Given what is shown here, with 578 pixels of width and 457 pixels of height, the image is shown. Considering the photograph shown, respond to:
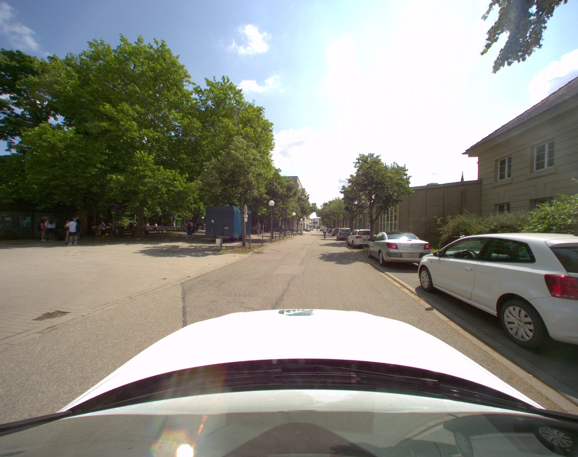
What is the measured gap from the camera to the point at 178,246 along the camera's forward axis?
14.5 metres

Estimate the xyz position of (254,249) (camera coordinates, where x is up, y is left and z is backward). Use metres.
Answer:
(-1.47, 2.56, -14.47)

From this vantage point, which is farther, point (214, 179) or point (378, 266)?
point (214, 179)

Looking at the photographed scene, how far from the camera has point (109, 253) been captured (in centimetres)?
1082

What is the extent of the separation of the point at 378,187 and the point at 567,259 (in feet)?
38.4

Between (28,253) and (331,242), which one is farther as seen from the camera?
(331,242)

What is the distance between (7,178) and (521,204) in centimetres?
3445

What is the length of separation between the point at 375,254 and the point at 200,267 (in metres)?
7.46

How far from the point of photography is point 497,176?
15.5m

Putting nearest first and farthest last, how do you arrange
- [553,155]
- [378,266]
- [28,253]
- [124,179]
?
[378,266] < [28,253] < [553,155] < [124,179]

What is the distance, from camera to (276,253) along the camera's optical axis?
13.8m

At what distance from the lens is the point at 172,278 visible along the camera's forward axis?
653 centimetres

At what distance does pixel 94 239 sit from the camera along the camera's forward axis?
18556 millimetres

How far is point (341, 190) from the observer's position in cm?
2207

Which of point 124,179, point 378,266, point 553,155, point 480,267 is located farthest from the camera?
point 124,179

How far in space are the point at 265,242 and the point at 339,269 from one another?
13.2 meters

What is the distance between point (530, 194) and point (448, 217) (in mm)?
4132

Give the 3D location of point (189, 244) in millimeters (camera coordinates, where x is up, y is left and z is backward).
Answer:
(-1251, 7520, -15757)

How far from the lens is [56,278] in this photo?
6025 millimetres

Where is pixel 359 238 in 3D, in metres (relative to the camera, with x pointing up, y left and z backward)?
(-0.83, -4.98, -16.26)

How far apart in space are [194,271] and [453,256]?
7538 mm

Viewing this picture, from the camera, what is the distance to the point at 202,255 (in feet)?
37.5
